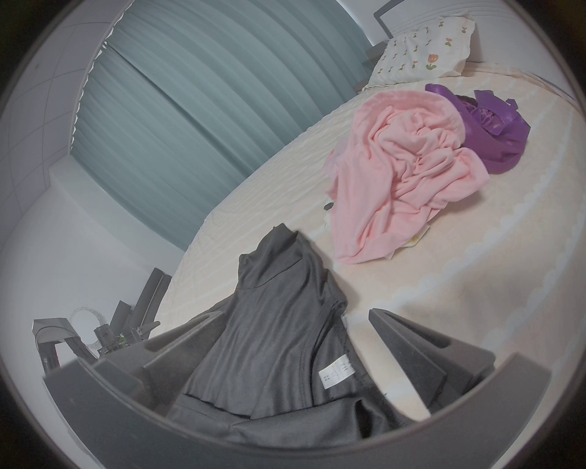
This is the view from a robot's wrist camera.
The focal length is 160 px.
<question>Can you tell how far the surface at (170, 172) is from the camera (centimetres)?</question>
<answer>136.4</answer>
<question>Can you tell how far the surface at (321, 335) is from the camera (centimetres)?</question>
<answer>14.4</answer>
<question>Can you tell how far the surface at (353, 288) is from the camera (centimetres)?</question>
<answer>16.9</answer>
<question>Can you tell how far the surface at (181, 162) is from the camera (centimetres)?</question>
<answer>131.1</answer>
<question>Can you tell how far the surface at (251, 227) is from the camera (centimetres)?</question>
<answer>46.8</answer>
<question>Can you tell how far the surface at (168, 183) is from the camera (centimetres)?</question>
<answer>144.8</answer>
